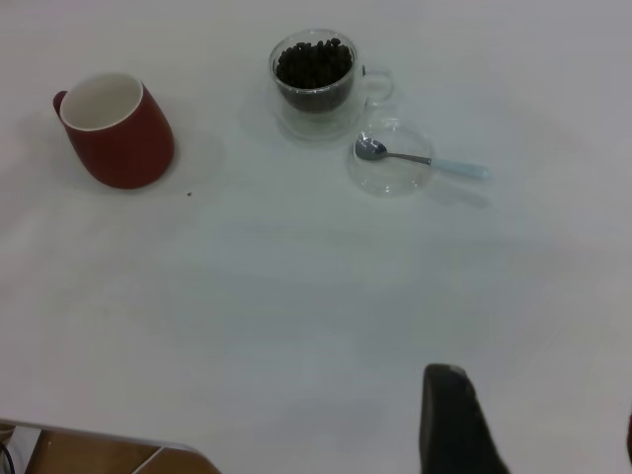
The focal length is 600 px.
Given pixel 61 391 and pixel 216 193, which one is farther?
pixel 216 193

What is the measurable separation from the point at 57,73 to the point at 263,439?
501mm

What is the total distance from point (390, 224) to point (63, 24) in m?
0.504

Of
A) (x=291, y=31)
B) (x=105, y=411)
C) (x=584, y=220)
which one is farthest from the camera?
(x=291, y=31)

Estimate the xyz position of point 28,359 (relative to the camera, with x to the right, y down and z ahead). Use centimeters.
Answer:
(-24.5, 10.1, 52.4)

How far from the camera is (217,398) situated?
49.0 centimetres

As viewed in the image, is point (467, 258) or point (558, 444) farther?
point (467, 258)

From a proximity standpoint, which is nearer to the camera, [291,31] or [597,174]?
[597,174]

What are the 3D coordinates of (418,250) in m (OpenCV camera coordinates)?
(0.096, 0.006, 0.543)

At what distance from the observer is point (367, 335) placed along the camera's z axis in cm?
50.6

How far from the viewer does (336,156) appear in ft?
1.997

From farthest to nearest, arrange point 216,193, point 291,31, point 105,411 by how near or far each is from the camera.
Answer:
point 291,31 → point 216,193 → point 105,411

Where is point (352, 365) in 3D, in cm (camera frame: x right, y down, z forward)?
(3.3, 10.0, 49.3)

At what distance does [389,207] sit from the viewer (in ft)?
1.870

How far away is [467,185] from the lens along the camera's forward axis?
0.575 metres

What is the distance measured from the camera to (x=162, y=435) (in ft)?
1.570

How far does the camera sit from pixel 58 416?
1.625 ft

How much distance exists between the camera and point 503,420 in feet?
1.508

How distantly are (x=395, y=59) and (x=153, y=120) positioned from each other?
276 millimetres

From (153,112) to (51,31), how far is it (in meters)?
0.285

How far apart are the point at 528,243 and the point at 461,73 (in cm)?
21.8

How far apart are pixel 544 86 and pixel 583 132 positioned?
70 millimetres

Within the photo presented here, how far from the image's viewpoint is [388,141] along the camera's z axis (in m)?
0.611
